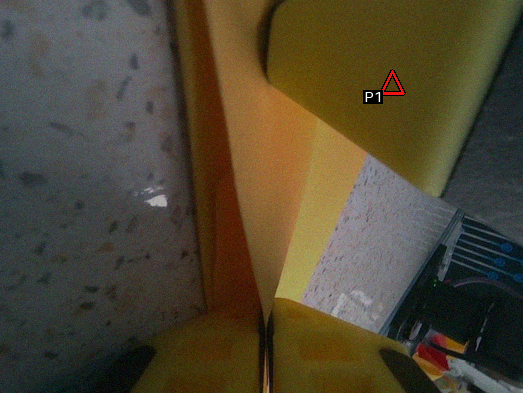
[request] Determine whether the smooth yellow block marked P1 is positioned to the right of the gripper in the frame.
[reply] Yes
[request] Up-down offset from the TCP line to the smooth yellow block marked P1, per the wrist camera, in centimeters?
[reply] I'd say 6.7 cm up.
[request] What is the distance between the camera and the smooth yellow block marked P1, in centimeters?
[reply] That's 4.6 cm.
